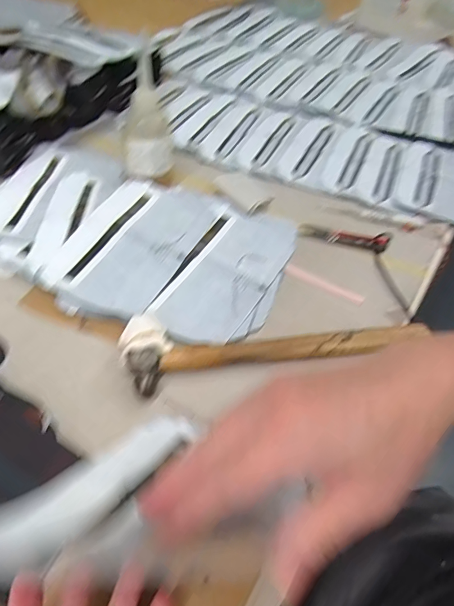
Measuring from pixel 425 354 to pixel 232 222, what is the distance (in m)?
0.33

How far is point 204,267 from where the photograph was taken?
471 millimetres

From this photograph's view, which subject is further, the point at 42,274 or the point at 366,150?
the point at 366,150

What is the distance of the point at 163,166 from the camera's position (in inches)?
21.38

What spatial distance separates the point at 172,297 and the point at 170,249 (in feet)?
0.23

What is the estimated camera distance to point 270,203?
55.4 cm

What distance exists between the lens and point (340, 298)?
1.515ft

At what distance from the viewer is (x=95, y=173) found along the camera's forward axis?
1.856 feet

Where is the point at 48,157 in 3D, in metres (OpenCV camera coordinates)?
(-0.245, -0.199, 0.588)

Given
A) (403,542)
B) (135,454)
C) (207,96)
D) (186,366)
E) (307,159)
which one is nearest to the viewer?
(135,454)

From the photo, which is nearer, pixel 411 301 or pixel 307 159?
pixel 411 301

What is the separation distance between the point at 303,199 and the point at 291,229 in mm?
65

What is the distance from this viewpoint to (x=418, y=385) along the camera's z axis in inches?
8.18

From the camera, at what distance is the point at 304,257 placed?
49.3 cm

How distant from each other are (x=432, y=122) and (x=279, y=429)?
27.19 inches

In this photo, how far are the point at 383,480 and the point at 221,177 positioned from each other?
47.9 centimetres

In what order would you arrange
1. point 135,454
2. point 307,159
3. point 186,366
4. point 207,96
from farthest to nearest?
point 207,96
point 307,159
point 186,366
point 135,454

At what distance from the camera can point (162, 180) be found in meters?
0.55

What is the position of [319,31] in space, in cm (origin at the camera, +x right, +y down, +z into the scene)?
(21.8, -64.0, 101.2)

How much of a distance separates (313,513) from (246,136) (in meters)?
0.59

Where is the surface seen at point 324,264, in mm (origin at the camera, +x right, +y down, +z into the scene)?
(111, -44, 487)

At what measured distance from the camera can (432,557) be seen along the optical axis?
1.328ft

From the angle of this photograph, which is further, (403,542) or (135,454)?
(403,542)
